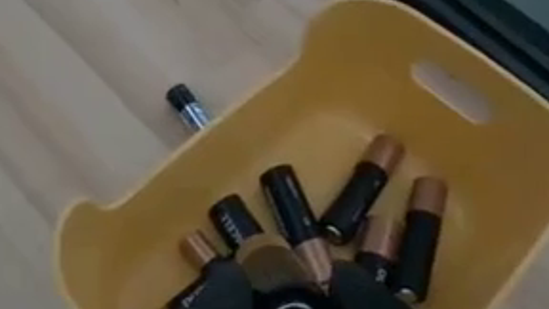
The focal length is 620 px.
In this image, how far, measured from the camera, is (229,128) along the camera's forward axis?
0.221 metres

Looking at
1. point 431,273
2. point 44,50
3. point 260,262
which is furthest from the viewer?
point 44,50

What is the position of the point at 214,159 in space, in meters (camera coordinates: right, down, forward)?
(-0.022, 0.002, 0.221)

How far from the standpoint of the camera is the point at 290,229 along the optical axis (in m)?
0.223

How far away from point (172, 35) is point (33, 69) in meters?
0.064

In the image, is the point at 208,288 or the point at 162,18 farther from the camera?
the point at 162,18

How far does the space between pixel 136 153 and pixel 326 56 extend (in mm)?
84

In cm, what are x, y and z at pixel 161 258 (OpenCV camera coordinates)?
(-4.1, 3.8, 22.0)

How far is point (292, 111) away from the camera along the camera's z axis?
24.7cm

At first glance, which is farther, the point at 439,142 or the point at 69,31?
the point at 69,31

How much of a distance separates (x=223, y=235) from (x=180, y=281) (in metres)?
0.023

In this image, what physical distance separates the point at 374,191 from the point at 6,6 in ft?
0.609

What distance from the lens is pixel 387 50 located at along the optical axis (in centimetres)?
23.4

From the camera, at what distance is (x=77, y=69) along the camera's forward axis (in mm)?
266

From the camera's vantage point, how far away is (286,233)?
22.4 cm

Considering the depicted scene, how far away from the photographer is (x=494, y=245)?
217 millimetres

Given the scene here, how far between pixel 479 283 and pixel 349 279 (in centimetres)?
11.6

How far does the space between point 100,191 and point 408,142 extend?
0.123m

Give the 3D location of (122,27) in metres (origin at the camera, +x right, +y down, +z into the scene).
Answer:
(-0.070, -0.058, 0.281)

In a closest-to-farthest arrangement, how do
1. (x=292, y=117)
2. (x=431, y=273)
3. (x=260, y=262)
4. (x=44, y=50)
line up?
(x=260, y=262) → (x=431, y=273) → (x=292, y=117) → (x=44, y=50)

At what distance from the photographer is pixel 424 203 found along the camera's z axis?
238 mm

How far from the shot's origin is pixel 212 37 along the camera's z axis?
28.6cm

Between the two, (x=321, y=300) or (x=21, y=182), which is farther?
(x=21, y=182)
